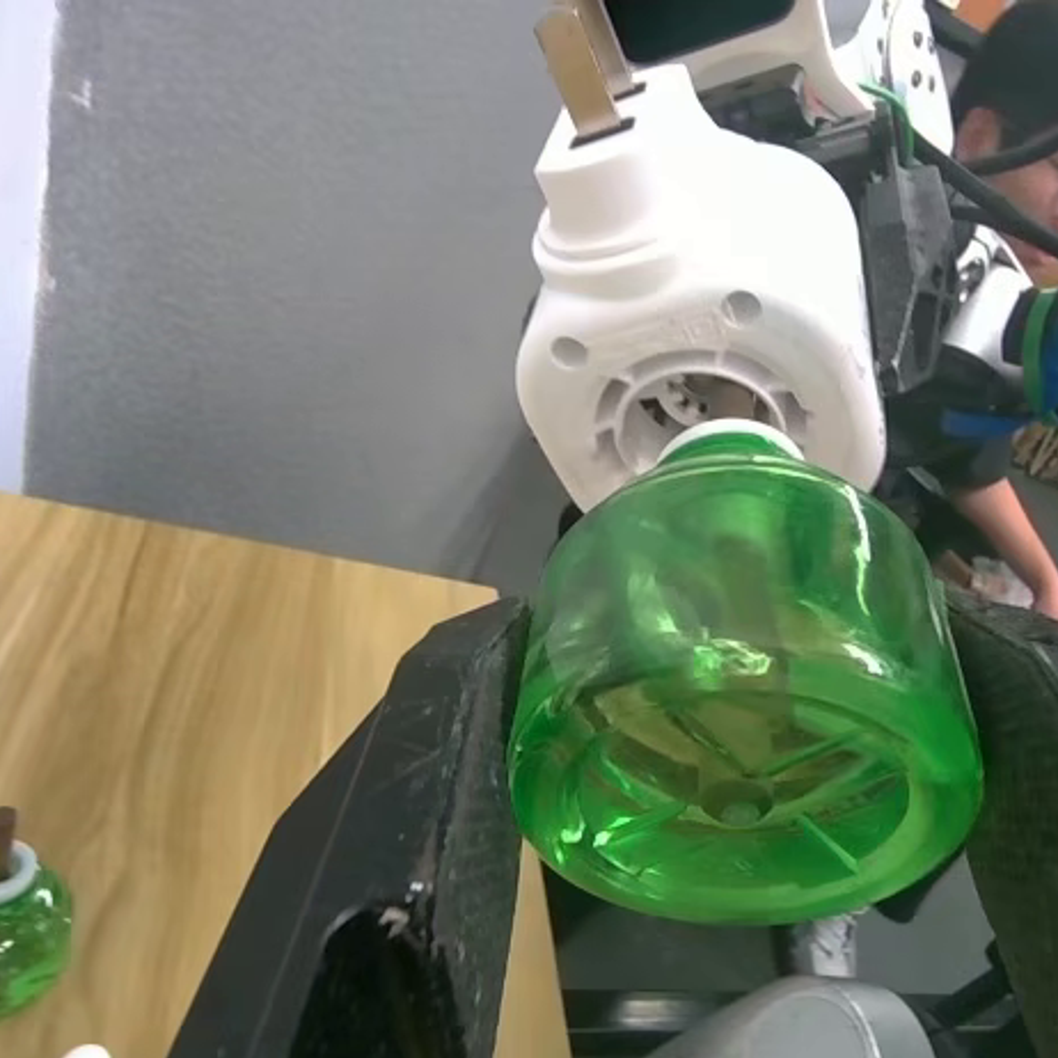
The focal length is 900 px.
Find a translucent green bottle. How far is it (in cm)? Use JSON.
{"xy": [745, 743], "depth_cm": 7.9}
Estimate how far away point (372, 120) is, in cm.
64.8
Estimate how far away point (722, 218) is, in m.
0.119
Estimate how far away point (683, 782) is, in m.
0.084
